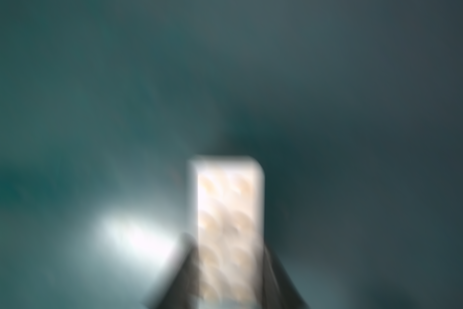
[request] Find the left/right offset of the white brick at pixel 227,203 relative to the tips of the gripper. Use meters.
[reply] 0.003 m to the right
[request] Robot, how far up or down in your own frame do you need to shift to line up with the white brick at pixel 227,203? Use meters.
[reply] 0.032 m up
